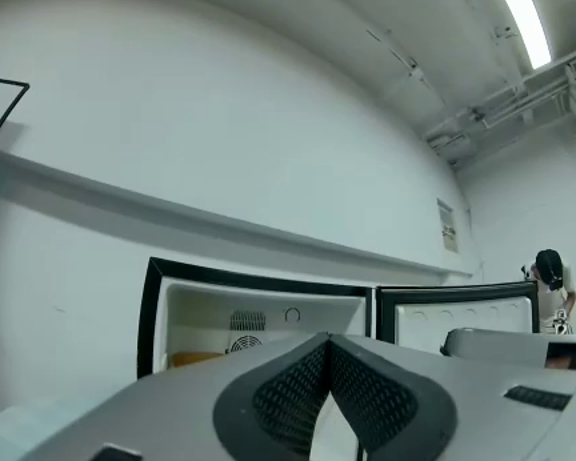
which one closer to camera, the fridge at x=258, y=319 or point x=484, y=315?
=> point x=484, y=315
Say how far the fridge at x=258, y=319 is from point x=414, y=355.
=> 469 millimeters
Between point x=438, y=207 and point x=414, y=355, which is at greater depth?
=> point x=438, y=207
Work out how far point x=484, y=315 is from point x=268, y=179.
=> 892 millimeters
